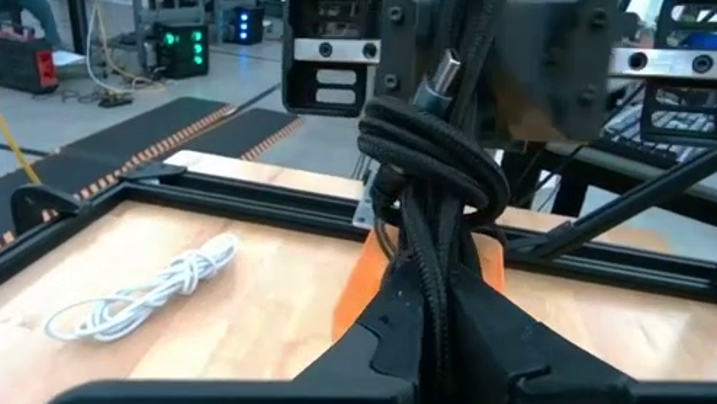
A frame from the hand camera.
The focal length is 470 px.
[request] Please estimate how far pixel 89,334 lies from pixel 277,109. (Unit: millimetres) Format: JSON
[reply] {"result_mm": 3540}
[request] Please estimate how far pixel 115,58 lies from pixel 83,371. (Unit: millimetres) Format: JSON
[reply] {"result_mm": 4354}
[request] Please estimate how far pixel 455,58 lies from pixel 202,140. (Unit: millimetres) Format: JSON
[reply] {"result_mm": 3076}
